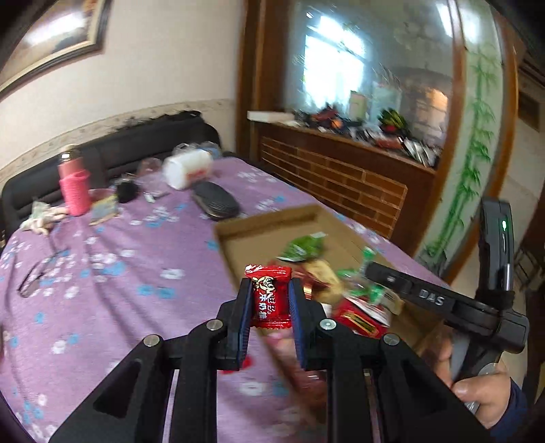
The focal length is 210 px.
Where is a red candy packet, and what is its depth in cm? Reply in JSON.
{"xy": [270, 295], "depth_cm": 11.2}
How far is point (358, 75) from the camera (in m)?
0.82
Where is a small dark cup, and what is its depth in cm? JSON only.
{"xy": [127, 192], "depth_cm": 43.1}
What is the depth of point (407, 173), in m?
0.71
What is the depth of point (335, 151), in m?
0.93
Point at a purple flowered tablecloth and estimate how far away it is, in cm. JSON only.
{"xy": [102, 273], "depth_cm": 24.4}
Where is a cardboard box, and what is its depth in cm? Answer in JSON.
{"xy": [269, 220], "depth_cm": 36.0}
